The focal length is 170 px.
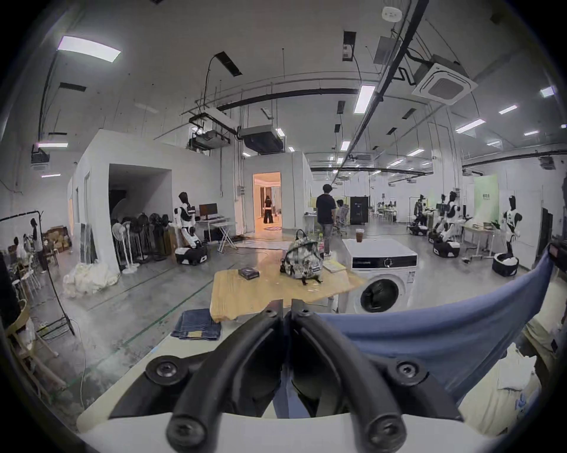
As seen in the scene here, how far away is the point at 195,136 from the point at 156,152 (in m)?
1.69

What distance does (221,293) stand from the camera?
93.4 centimetres

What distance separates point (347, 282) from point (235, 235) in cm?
519.9

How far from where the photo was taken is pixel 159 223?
3.60m

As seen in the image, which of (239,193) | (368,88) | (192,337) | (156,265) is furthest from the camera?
(239,193)

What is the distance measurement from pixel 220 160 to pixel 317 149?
4.60 meters

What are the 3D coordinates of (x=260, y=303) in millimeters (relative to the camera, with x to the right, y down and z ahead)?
(-129, 418, 846)

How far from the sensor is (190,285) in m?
2.37

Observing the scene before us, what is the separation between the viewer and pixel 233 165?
572.0cm

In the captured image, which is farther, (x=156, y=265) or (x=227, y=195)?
(x=227, y=195)

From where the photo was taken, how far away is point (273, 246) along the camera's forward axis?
15.290ft

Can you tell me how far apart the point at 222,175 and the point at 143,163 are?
3037mm

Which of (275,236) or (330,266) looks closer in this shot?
(330,266)

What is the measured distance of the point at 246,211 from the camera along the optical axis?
21.516 ft

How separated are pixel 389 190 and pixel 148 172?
9.26m

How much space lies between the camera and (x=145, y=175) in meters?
3.79

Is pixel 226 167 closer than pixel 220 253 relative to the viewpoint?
No

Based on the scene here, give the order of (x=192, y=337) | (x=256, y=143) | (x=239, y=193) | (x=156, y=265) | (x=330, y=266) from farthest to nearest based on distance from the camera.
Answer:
1. (x=239, y=193)
2. (x=256, y=143)
3. (x=156, y=265)
4. (x=330, y=266)
5. (x=192, y=337)

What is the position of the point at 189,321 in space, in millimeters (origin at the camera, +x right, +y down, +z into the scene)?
(-547, 548, 777)

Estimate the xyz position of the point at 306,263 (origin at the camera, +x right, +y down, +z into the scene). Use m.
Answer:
(0.153, 0.239, 1.083)

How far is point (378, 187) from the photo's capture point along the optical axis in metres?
6.87

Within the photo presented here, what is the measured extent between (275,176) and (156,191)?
4332 millimetres

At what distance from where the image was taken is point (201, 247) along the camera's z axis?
133.72 inches
